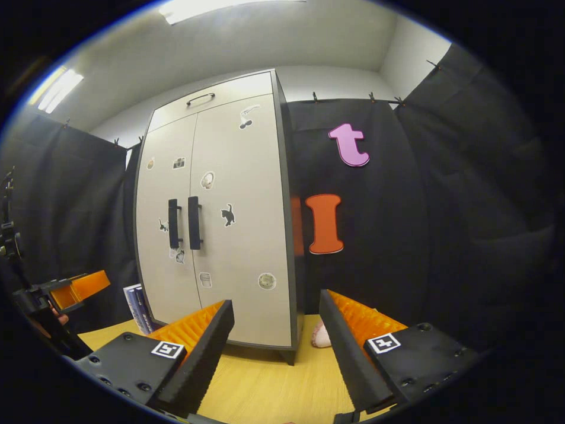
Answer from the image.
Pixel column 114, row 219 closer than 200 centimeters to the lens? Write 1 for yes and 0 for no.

1

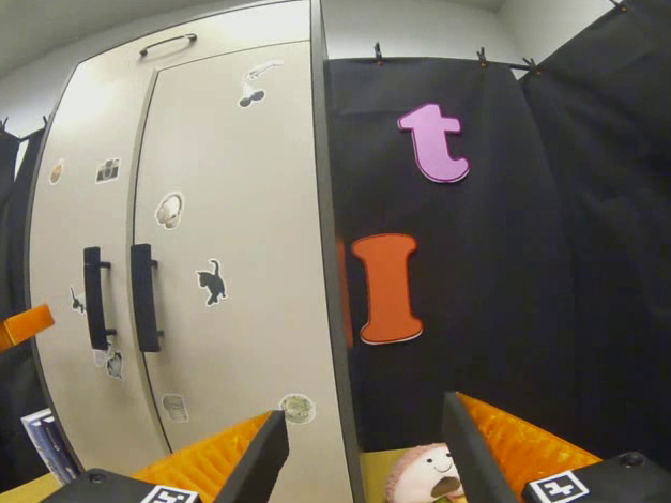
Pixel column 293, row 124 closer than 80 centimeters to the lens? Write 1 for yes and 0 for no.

1

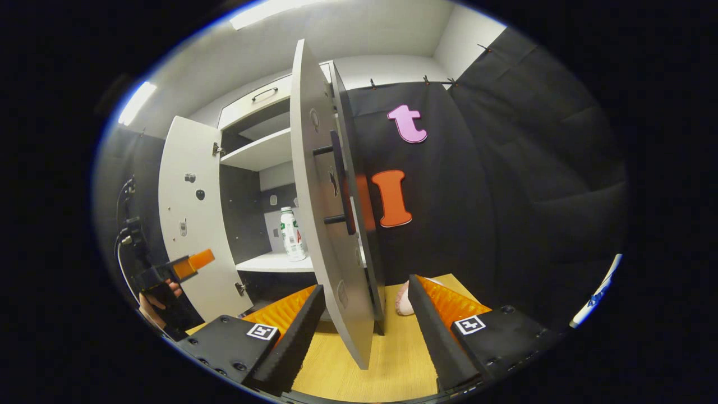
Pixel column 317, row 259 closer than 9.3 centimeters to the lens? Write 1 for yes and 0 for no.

0

